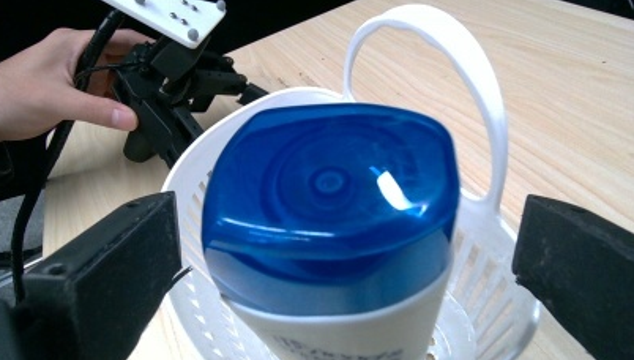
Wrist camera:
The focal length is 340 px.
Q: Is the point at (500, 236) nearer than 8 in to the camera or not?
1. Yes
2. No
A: 1
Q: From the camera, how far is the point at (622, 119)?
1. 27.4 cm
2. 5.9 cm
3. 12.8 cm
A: 1
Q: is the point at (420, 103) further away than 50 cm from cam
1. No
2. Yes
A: 1
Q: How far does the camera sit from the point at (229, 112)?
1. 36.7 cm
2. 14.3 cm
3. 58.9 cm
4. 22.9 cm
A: 1
